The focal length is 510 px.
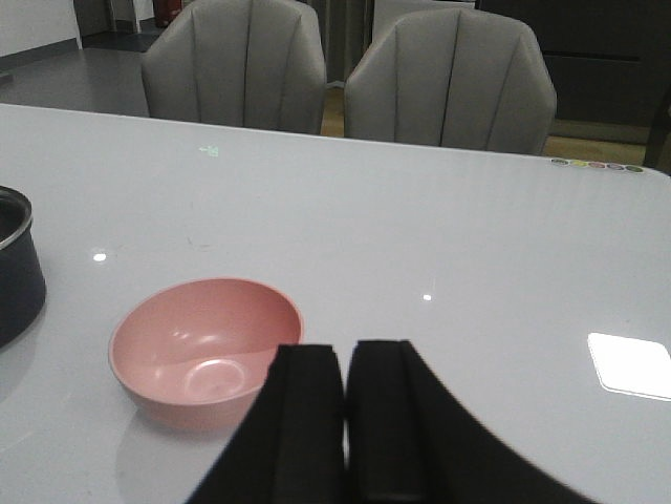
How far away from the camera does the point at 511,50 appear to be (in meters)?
1.183

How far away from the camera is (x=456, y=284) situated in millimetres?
533

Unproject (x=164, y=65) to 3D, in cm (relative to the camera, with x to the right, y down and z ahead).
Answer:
(-42.3, -43.6, 130.5)

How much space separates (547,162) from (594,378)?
481 millimetres

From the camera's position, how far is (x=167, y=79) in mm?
1318

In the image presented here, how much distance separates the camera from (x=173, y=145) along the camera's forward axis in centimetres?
84.1

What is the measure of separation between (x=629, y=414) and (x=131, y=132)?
2.661 feet

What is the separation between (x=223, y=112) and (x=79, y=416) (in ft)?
3.729

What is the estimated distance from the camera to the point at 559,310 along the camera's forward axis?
0.501 m

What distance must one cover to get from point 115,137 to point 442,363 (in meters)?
0.685

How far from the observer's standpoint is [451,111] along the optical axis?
4.167 feet

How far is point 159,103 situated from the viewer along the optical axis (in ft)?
4.367

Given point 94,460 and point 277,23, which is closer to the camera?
point 94,460

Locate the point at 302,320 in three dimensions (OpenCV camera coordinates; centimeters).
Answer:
(-2.2, 6.0, 38.0)

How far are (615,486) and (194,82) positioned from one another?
1.296 meters

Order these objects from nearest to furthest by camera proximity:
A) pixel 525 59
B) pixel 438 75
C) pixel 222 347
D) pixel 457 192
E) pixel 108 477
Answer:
pixel 108 477
pixel 222 347
pixel 457 192
pixel 525 59
pixel 438 75

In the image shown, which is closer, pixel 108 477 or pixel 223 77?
pixel 108 477

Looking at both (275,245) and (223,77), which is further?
(223,77)

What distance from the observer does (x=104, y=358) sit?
425 mm

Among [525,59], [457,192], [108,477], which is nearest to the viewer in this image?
[108,477]

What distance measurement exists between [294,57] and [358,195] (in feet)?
2.338

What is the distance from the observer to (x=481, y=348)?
1.483ft

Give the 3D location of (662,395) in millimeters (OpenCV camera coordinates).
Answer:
(261, 123, 412)
